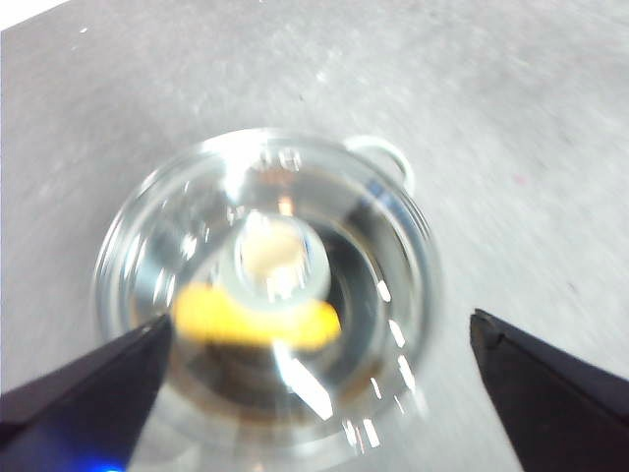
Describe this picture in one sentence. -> A round, shiny, silvery object with a white rounded thing and a long yellow thing in its middle sits on a grey surface, with two dark gripper fingers at the lower edges.
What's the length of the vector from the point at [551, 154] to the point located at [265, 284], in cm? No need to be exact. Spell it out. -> forty-three centimetres
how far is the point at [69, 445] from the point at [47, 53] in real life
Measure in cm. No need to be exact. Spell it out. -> fifty-nine centimetres
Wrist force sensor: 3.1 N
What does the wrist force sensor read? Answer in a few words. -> 3.1 N
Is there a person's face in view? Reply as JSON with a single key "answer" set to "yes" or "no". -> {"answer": "no"}
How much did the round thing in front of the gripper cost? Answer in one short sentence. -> The photo can't tell me its price.
